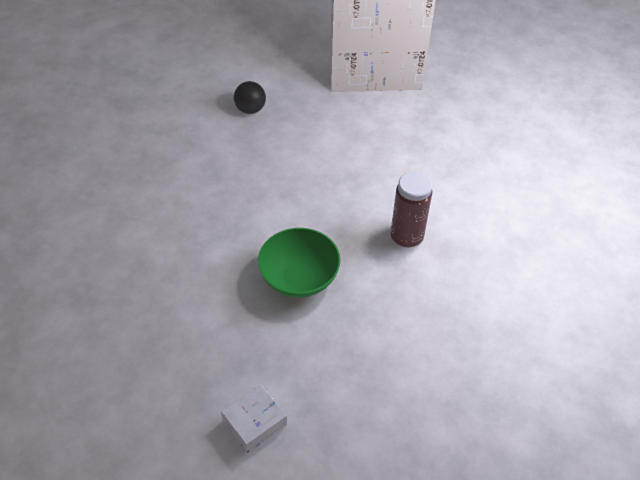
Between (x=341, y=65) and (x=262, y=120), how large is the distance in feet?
0.655

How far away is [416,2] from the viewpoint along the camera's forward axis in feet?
4.738

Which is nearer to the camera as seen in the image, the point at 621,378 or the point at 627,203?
the point at 621,378

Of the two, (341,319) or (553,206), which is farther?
(553,206)

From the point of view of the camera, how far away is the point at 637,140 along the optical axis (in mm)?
1523

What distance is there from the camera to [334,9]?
144.7 cm

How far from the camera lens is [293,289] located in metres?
1.279

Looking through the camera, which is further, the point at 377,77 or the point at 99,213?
the point at 377,77

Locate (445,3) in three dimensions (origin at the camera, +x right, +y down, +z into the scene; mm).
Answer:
(304, -573, 1816)

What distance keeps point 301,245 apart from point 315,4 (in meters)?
0.758

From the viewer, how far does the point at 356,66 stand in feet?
5.107

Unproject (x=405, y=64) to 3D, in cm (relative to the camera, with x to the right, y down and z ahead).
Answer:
(17.8, -36.5, 155.9)

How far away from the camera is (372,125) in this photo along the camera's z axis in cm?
154.3

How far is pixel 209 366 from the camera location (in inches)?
46.84

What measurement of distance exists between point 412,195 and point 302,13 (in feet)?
2.449

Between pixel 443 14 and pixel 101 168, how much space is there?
0.887 m

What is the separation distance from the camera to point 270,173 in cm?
145.5
